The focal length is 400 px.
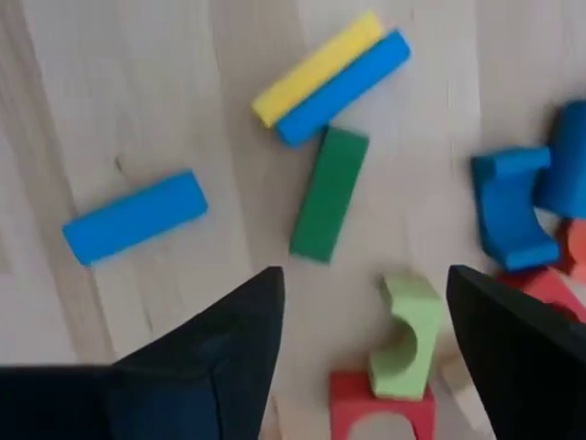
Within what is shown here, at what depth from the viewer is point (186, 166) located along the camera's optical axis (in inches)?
8.95

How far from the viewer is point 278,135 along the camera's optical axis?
221 millimetres

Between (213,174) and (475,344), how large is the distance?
0.570 ft

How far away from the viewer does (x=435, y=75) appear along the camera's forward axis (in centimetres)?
20.9

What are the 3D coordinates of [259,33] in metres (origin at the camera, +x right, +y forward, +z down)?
(-0.017, 0.210, -0.098)

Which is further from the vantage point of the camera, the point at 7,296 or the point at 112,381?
the point at 7,296

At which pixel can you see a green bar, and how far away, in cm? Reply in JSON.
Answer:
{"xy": [329, 193], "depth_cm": 21.2}

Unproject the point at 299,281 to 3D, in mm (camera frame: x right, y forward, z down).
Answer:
(5, 239, 37)

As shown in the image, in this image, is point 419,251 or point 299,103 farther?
point 419,251

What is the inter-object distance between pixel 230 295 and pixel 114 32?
7.46 inches

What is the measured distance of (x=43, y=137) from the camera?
228mm

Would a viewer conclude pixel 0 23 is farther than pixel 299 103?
Yes

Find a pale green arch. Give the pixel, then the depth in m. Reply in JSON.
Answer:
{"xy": [410, 335], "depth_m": 0.224}

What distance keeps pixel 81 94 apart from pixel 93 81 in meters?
0.010

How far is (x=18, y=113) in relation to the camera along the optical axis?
0.741 feet

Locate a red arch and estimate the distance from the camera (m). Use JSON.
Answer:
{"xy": [371, 407], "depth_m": 0.222}

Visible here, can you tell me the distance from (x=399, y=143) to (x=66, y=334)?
9.09 inches

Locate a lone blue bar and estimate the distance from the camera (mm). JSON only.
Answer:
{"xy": [134, 216], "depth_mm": 219}

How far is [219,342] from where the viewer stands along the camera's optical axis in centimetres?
6.5

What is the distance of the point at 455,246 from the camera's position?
9.02 inches

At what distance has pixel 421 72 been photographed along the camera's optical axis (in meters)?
0.210
